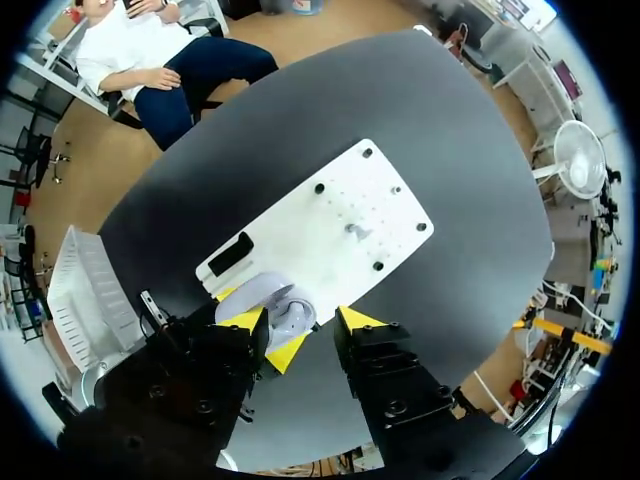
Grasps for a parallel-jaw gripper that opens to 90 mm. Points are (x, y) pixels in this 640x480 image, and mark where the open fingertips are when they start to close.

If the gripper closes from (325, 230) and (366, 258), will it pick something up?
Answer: No

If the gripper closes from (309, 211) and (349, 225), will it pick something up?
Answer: No

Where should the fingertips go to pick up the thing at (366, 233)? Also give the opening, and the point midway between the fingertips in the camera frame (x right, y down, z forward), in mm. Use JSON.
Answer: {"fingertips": [[347, 244], [361, 219]], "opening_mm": 34, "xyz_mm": [55, -2, 250]}

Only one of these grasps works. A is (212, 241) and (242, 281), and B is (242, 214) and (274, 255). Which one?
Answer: A

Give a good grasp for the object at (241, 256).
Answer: [[216, 278], [255, 227]]

